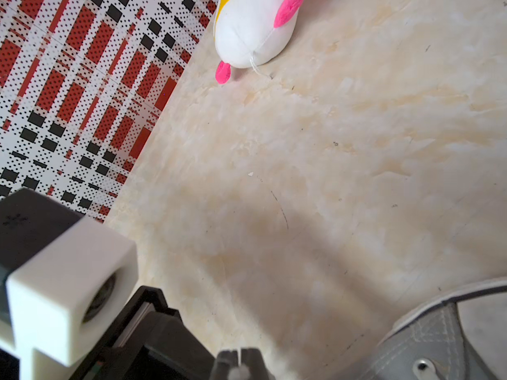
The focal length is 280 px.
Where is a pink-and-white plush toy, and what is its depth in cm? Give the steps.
Position in the image: (255, 19)
Opposite edges: (214, 28), (294, 28)
Apparent span = 294 - 214 = 80 px
True span: about 9.3 cm
Depth = focal length * true span / apparent span = 280 * 9.3 / 80 = 32.5 cm
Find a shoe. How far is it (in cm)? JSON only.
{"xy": [478, 356], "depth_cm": 11.8}
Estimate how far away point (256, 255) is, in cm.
27.1
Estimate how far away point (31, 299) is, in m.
0.07
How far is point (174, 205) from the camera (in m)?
0.40
